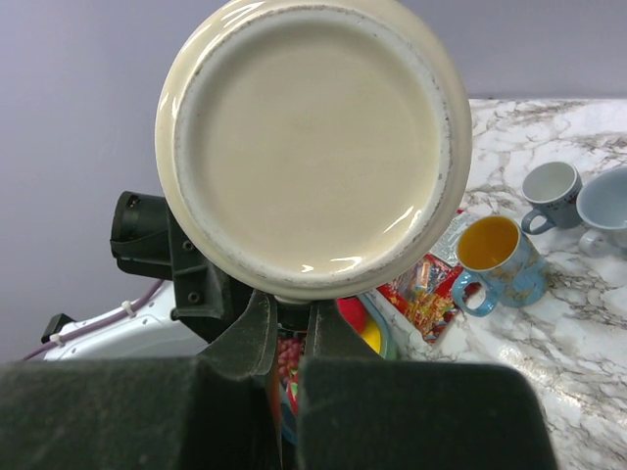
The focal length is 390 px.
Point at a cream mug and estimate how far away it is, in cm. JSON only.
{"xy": [314, 129], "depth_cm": 9.8}
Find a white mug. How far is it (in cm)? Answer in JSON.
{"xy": [602, 201], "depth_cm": 46.1}
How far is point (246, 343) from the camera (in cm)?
8.5
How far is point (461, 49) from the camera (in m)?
0.742
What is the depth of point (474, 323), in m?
0.574
